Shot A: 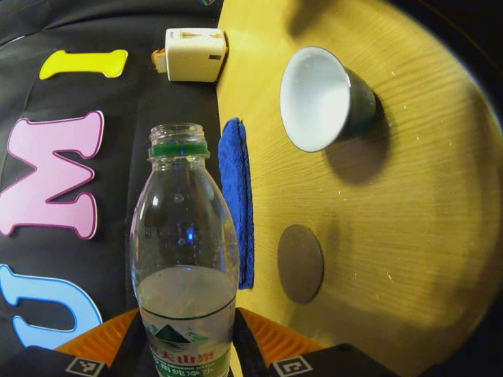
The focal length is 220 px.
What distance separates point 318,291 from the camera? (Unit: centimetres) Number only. 16.7
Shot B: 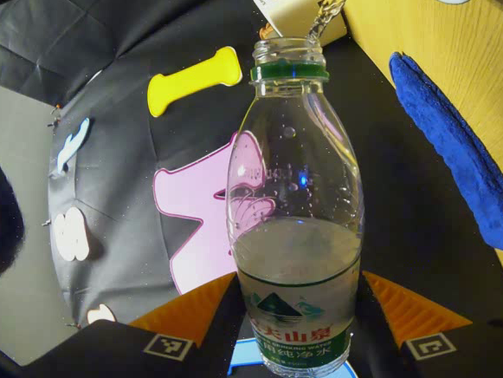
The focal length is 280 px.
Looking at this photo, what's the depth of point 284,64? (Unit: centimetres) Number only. 9.0
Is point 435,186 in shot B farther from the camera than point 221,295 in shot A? yes
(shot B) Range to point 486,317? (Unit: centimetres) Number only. 31.8
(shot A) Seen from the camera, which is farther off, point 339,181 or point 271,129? point 271,129
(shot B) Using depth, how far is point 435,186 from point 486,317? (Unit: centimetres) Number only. 32.1
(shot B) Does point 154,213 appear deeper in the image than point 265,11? yes
